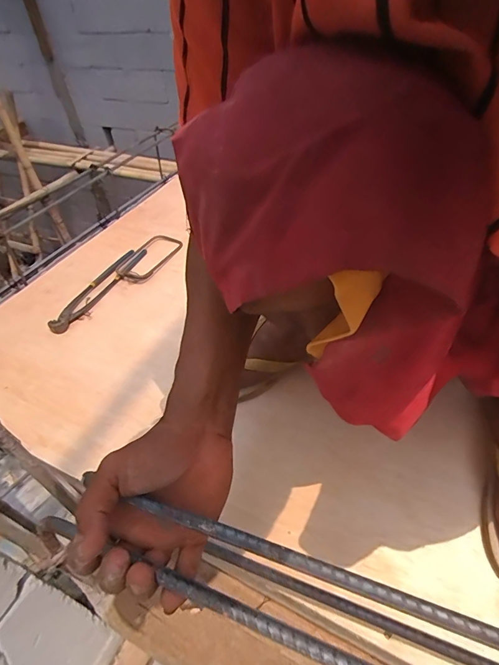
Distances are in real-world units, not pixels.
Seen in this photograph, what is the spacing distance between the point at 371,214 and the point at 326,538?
14.49 inches

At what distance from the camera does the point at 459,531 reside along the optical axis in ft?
1.23

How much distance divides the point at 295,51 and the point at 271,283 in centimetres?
8.8

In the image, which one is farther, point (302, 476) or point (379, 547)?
point (302, 476)

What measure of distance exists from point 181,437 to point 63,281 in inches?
22.51

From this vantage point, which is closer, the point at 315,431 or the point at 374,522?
the point at 374,522

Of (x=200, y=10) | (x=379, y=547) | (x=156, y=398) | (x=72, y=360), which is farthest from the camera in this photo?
(x=72, y=360)

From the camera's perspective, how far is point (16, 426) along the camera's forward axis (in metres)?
0.49

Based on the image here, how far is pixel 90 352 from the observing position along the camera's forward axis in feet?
1.89

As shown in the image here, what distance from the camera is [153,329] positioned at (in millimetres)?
608

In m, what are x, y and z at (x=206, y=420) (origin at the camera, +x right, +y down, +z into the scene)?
(-0.031, 0.064, 0.270)

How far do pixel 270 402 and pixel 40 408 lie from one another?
0.32 meters

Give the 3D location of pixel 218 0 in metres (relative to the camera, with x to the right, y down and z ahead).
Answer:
(-0.015, -0.163, 0.183)

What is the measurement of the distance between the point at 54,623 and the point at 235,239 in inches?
14.35

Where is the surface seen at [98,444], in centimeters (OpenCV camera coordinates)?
(-18.6, 13.8, 45.8)

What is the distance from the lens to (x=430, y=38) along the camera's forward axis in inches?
4.57

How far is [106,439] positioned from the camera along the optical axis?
46.4 centimetres

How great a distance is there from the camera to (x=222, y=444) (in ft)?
0.89

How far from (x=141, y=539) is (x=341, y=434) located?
27.1cm

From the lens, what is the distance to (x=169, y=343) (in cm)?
57.7

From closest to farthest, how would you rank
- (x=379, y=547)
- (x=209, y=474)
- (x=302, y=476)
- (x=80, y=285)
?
1. (x=209, y=474)
2. (x=379, y=547)
3. (x=302, y=476)
4. (x=80, y=285)

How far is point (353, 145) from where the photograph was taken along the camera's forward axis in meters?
0.11

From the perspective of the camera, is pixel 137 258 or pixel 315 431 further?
pixel 137 258
